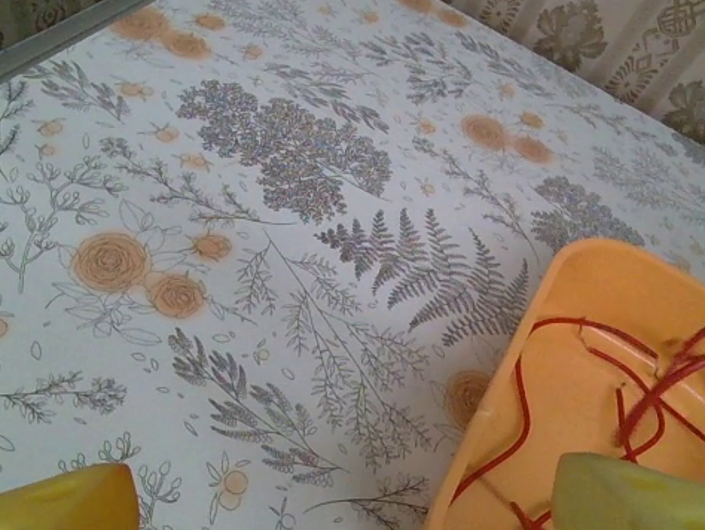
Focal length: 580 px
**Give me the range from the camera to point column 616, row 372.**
about 353 mm

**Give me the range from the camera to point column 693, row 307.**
about 331 mm

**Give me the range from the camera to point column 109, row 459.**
about 251 mm

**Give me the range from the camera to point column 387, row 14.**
about 533 mm

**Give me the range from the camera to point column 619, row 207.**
about 459 mm

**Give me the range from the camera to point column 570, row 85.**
about 547 mm

